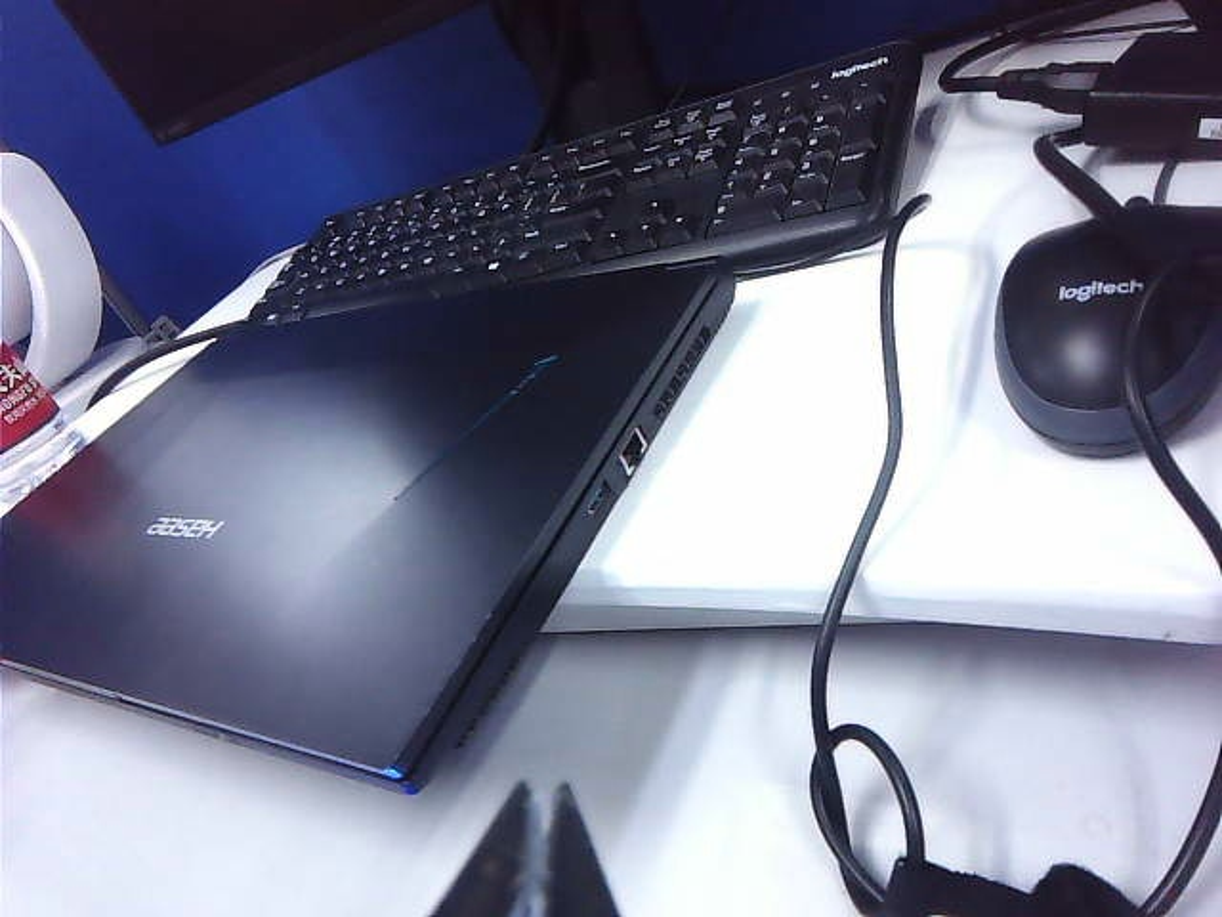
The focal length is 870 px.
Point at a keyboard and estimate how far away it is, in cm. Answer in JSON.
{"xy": [757, 176], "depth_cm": 41.8}
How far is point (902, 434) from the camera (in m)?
0.254
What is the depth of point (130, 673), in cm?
28.2
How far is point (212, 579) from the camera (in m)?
0.309
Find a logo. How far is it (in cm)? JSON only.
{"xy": [1100, 287], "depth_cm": 22.7}
